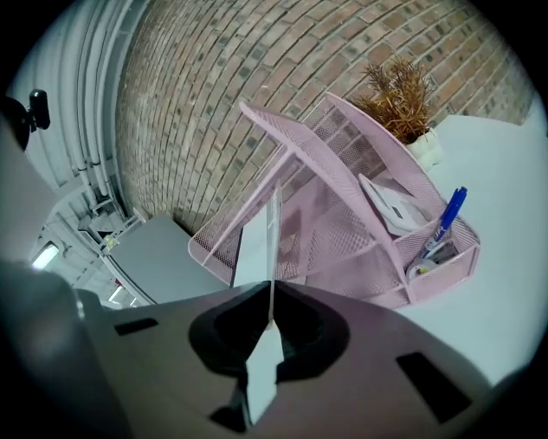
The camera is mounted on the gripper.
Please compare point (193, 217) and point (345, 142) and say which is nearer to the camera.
point (345, 142)

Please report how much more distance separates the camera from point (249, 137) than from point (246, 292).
0.345 meters

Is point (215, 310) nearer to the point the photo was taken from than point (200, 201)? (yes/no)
yes

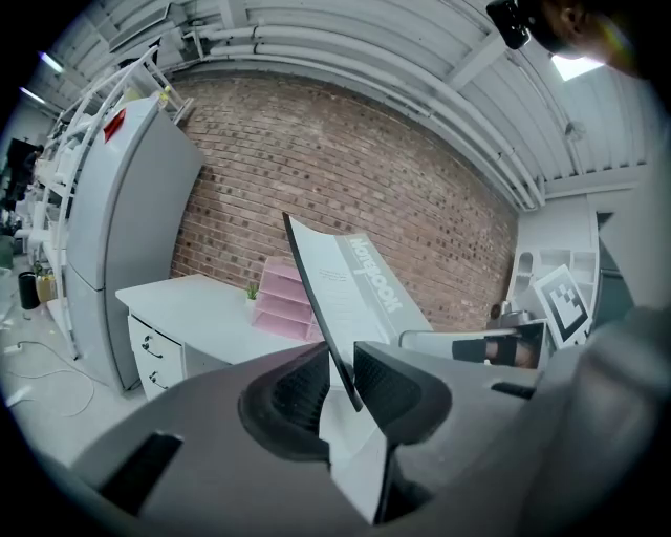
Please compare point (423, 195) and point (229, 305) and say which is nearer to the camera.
point (229, 305)

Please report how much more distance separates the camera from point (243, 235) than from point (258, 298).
0.324 meters

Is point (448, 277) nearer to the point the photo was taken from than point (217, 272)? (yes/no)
no

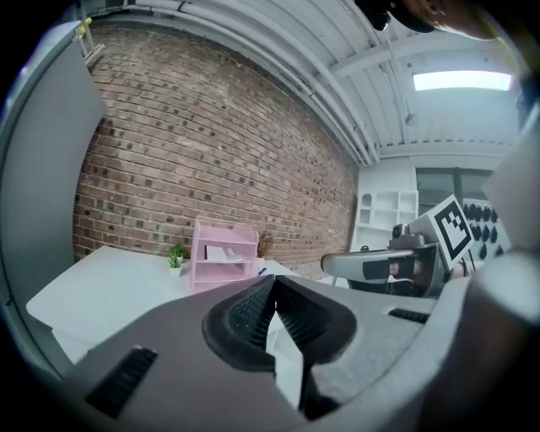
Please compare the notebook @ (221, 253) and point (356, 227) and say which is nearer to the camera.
the notebook @ (221, 253)

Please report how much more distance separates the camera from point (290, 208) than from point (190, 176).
0.511 meters

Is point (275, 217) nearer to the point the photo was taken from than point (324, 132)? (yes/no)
yes

